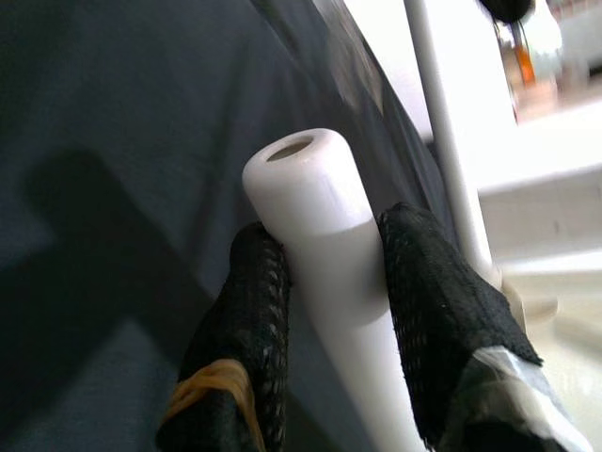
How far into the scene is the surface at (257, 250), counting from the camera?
approximately 8.3 cm
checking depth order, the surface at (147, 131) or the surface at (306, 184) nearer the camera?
the surface at (306, 184)
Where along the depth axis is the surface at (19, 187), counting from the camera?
approximately 9.8 cm
